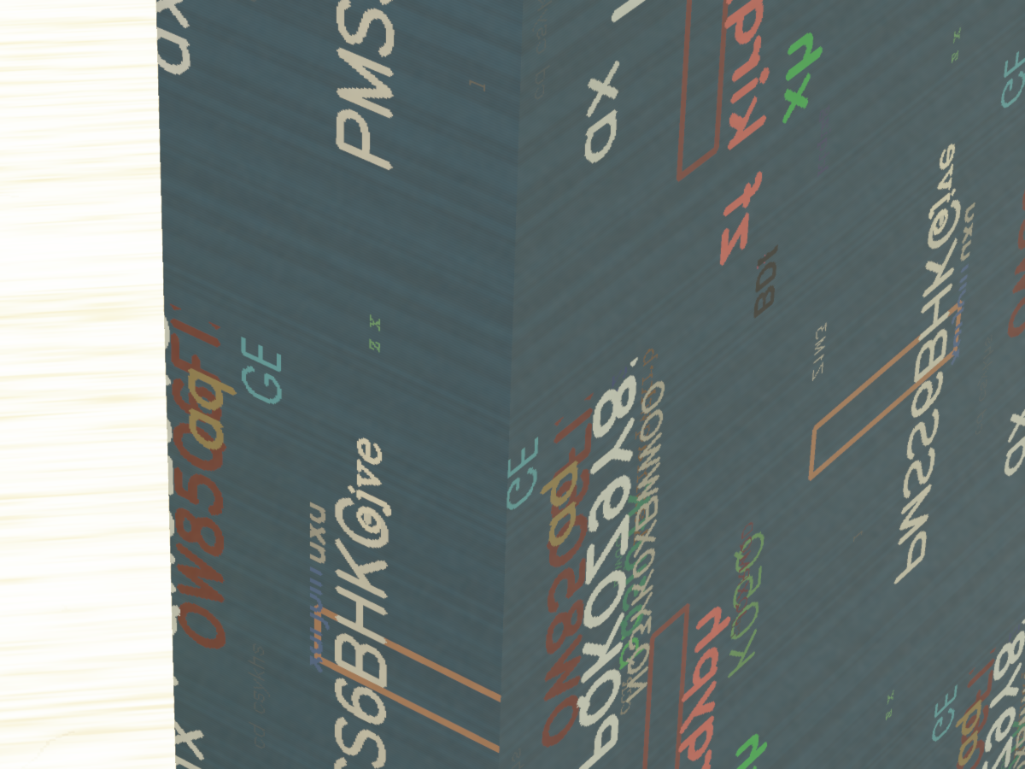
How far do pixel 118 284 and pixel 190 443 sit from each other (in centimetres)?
37.7

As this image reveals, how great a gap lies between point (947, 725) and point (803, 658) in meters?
0.06

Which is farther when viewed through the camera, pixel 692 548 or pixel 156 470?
pixel 156 470

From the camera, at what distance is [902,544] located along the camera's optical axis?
0.60 m

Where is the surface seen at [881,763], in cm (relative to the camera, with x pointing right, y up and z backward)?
(5.3, -5.4, -62.6)

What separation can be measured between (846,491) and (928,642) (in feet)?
0.17

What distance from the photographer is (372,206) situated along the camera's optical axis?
492 mm

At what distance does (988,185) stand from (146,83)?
0.41m

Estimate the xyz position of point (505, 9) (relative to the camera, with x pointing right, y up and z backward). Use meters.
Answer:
(-0.001, 0.040, -0.465)

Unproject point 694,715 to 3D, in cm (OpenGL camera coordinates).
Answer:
(2.4, -4.3, -56.7)

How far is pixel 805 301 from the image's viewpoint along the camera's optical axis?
1.797ft

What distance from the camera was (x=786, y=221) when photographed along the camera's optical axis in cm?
53.5

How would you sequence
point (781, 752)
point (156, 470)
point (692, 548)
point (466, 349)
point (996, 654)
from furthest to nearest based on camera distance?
point (156, 470), point (996, 654), point (781, 752), point (692, 548), point (466, 349)

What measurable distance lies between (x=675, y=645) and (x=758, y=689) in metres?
0.03

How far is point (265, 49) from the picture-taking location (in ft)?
1.61

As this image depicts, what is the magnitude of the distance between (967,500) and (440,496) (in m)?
0.13

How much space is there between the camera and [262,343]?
1.689 feet

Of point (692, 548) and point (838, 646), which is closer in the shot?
point (692, 548)

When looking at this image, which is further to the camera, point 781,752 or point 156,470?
point 156,470

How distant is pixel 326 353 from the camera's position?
1.669 ft

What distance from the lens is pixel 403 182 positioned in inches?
19.18

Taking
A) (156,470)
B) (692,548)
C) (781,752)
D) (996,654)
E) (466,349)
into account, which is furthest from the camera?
(156,470)

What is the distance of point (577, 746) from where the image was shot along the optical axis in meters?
0.54
